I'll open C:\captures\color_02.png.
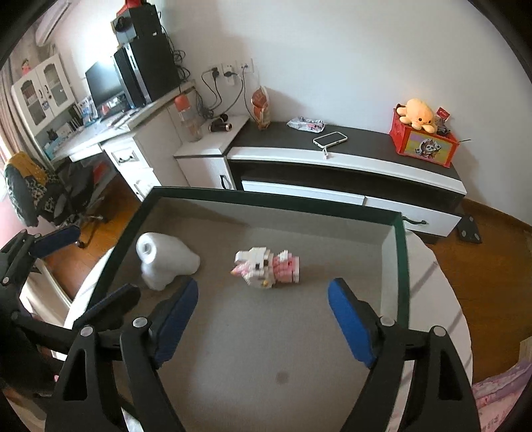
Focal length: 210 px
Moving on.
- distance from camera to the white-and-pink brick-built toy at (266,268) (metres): 0.158
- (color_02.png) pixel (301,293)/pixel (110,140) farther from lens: pixel (110,140)
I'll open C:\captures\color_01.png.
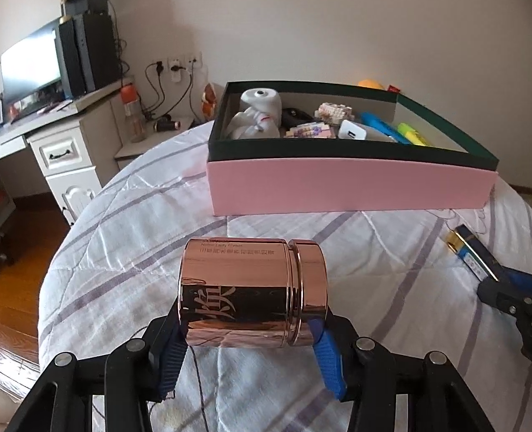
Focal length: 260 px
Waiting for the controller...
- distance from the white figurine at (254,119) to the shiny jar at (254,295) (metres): 0.170
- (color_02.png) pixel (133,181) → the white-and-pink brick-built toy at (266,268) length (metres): 1.054
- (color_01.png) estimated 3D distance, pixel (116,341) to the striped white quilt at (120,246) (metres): 0.070
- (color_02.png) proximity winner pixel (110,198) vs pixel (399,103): pixel (399,103)
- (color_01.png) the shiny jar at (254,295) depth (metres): 0.083
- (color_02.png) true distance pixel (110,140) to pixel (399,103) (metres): 1.395
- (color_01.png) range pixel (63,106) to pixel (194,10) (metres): 0.704
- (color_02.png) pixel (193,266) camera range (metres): 0.198
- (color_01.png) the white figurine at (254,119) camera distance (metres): 0.213
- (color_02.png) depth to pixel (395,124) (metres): 0.729
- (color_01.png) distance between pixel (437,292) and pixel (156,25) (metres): 1.338
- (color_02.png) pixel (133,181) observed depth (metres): 0.910
